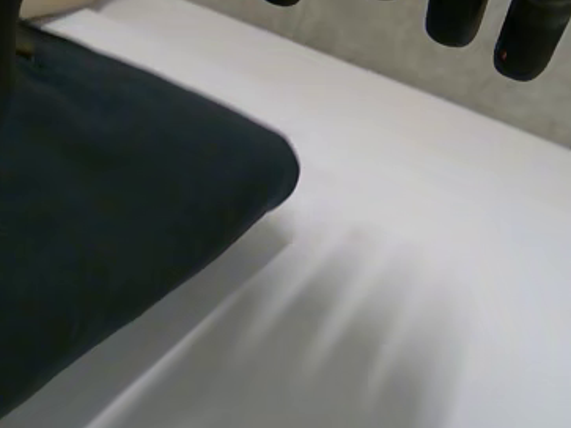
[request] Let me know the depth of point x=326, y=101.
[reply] 51.2 cm, roughly.
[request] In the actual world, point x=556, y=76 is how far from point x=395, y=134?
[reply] Looks like 20.4 cm.
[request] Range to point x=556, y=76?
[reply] It's 58.5 cm away.
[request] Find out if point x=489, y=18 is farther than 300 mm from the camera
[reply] Yes.
